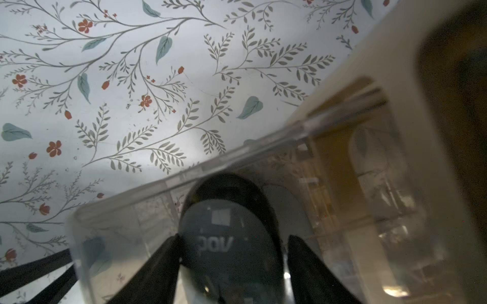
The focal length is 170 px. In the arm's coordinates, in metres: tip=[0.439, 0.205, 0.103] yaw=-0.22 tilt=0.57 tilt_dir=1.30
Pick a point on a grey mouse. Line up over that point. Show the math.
Grey mouse: pixel (226, 211)
Spot straight below the gripper: (237, 246)
Offset right in the picture ≈ -0.007 m
Offset up in the picture ≈ 0.021 m
Picture right, in the arm's axes = (cos(yaw), sin(yaw)) = (cos(-0.22), sin(-0.22)) = (0.976, -0.218)
Picture up, in the arm's axes = (-sin(yaw), cos(yaw)) = (0.218, 0.976)
Move = offset right · picture right + offset up · picture up = -0.007 · (0.976, -0.218) + 0.021 · (0.218, 0.976) = (-0.002, 0.022) m
New position = tip + move = (0.439, 0.205) + (-0.002, 0.022) = (0.437, 0.227) m
Distance to move = √((-0.002)² + 0.022²) = 0.022 m
Lined up already (within 0.02 m)? 0.022 ≥ 0.02, so no
